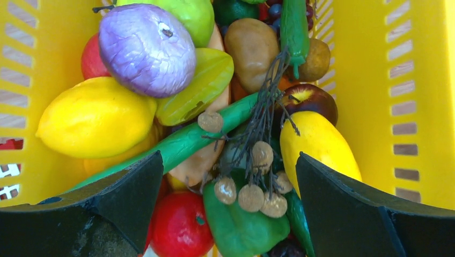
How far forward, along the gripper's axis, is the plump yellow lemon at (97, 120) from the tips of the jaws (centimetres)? about 3.4 cm
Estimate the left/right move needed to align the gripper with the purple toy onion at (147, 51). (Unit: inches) left by 2.2 in
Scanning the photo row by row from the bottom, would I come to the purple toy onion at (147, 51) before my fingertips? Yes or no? no
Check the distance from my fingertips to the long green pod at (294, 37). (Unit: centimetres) about 17.0 cm
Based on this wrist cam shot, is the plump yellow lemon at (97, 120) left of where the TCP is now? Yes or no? yes
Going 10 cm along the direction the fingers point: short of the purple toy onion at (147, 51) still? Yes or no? no
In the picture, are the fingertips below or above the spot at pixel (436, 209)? above
